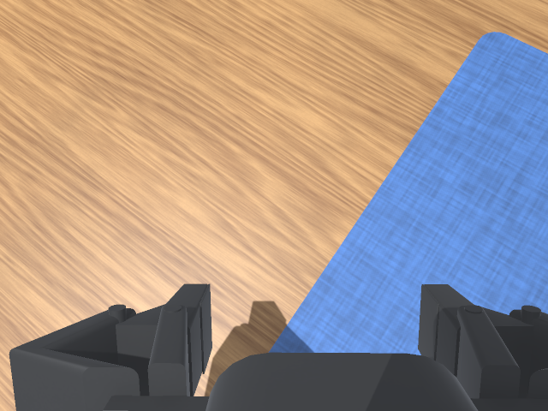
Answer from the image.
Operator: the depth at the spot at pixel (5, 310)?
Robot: Approximately 0.210 m.
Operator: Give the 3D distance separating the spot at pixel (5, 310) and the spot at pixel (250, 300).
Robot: Approximately 0.111 m.
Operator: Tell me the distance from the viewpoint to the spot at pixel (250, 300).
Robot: Approximately 0.203 m.
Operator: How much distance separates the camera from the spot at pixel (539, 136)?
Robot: Approximately 0.213 m.
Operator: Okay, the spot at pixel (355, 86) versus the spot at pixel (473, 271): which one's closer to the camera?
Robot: The spot at pixel (473, 271).
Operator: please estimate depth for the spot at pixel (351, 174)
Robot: Approximately 0.217 m.
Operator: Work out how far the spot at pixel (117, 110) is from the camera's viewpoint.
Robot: Approximately 0.238 m.
